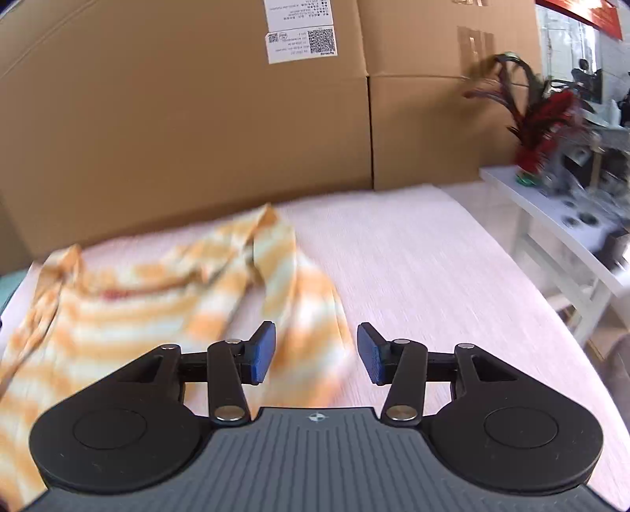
camera-to-pixel (460, 247) distance - 27.6 centimeters
pixel (170, 305) distance to camera - 26.3 centimeters
pixel (334, 247) distance to camera - 31.6 centimeters
pixel (176, 167)-pixel (472, 188) closer to camera - pixel (176, 167)
measured depth of pixel (426, 91) - 33.2 centimeters
